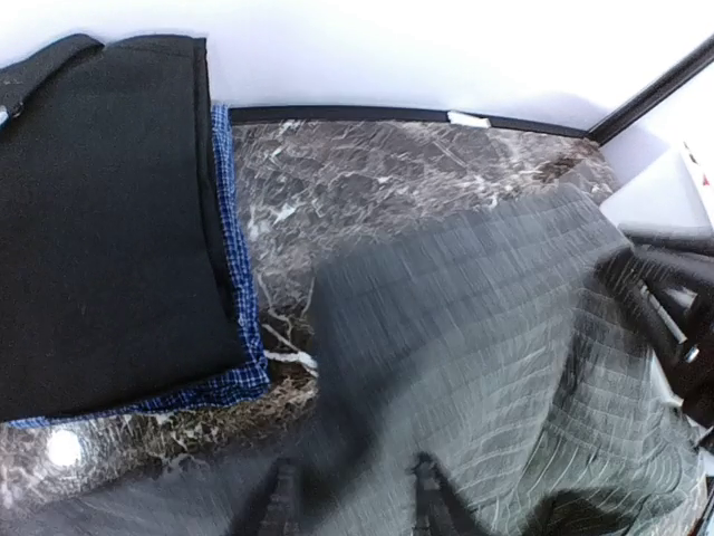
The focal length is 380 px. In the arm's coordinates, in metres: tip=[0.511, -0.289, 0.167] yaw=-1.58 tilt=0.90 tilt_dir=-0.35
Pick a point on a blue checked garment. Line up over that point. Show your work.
Blue checked garment: at (229, 385)
Spot straight below the gripper: (264, 446)
Offset right in the image ≈ -0.026 m
Offset up in the image ≈ 0.034 m
Image right, in the arm's axes = (cos(yaw), sin(yaw)) = (cos(-1.58), sin(-1.58)) = (-0.009, -1.000)
Image up, in the arm's axes = (-sin(yaw), cos(yaw)) = (1.000, -0.009)
Move = offset right × image right + offset up × image up = -0.026 × (-0.009, -1.000) + 0.034 × (1.000, -0.009) = (0.034, 0.026) m
New position = tip + move = (0.511, -0.289) + (0.034, 0.026) = (0.545, -0.263) m
Distance to move = √(0.034² + 0.026²) = 0.043 m
Already lined up (within 0.02 m)? 0.043 ≥ 0.02, so no
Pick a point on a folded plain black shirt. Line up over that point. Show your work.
Folded plain black shirt: at (107, 222)
Spot straight below the gripper: (264, 446)
Offset right in the image ≈ -0.092 m
Offset up in the image ≈ 0.089 m
Image right, in the arm's axes = (cos(yaw), sin(yaw)) = (cos(-1.58), sin(-1.58)) = (-0.009, -1.000)
Image up, in the arm's axes = (-sin(yaw), cos(yaw)) = (1.000, -0.009)
Move = offset right × image right + offset up × image up = -0.092 × (-0.009, -1.000) + 0.089 × (1.000, -0.009) = (0.090, 0.091) m
New position = tip + move = (0.511, -0.289) + (0.090, 0.091) = (0.601, -0.198) m
Distance to move = √(0.090² + 0.091²) = 0.128 m
Already lined up (within 0.02 m)? 0.128 ≥ 0.02, so no
